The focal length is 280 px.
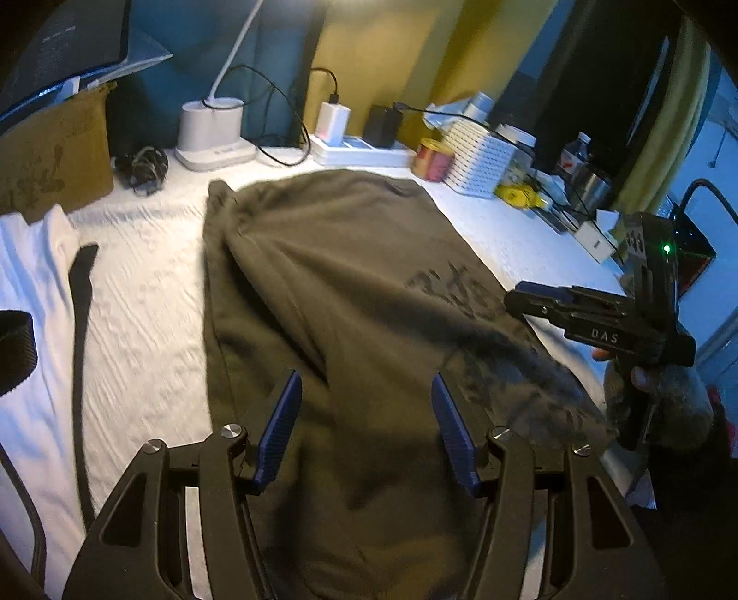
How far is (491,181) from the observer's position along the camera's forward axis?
423 millimetres

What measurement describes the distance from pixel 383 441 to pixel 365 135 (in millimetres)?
430

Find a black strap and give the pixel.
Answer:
[80, 323]

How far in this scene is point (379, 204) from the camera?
0.902 feet

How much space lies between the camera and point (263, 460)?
68 mm

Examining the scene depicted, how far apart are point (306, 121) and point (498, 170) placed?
1.056ft

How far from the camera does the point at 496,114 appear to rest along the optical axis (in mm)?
393

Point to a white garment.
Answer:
(32,296)

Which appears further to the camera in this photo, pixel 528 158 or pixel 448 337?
pixel 528 158

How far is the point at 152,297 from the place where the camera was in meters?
0.155

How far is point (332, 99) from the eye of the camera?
0.326 metres

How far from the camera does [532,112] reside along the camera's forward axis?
62.5cm

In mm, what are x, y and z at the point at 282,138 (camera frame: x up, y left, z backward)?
(258, 130, -369)

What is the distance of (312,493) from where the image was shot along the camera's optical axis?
10.8 centimetres

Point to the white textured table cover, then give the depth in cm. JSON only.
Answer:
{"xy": [143, 286], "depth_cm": 15.7}

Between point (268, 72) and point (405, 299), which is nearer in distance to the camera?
point (405, 299)

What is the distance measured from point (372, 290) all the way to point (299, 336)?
6.0 centimetres

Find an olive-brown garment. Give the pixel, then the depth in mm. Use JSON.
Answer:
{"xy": [332, 286], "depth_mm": 187}

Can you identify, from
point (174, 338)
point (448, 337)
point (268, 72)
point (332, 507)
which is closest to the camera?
point (332, 507)

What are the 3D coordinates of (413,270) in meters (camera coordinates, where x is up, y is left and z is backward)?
(0.029, -0.039, -0.232)

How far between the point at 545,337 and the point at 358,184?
0.251 meters
